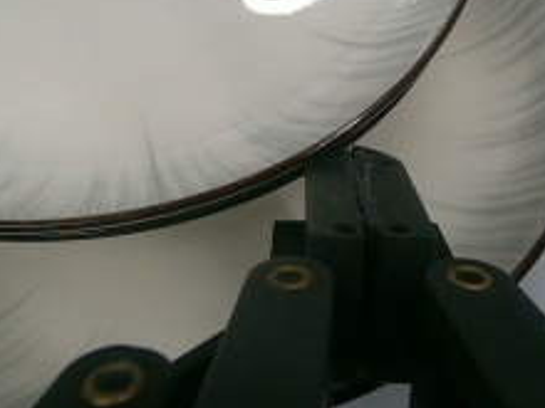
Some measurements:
i need the depth for point [476, 142]
(in centimetres) Round it. Just the number.
=> 12
Taking depth into account, what's the distance between point [511, 124] and point [390, 379]? (in centimetres) Round it. Just the number.
=> 7
Calculate the distance from point [511, 166] to point [489, 28]. (in centimetres) Round it. Just the number.
=> 5
